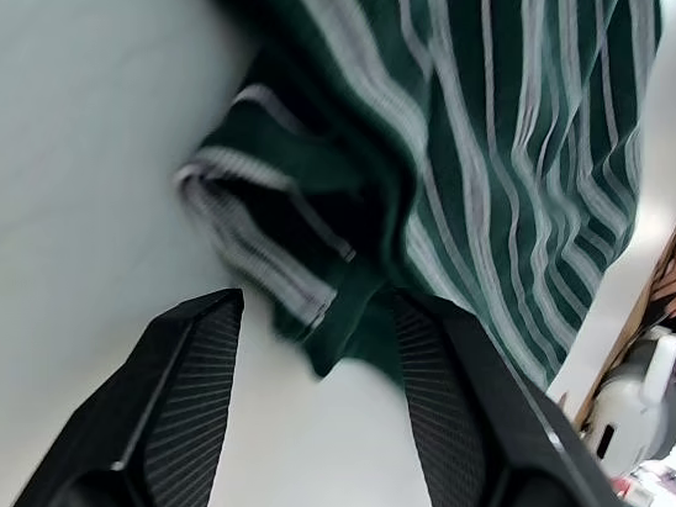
From the look of it, pixel (458, 242) is 15.1cm from the camera.
From the look of it, pixel (201, 494) is 6.9cm from the camera.
From the look of it, pixel (602, 120) is 23.7cm from the camera.
From the look of it, pixel (159, 207) is 8.5cm from the camera.
From the look of it, pixel (312, 272) is 10.2cm from the camera.
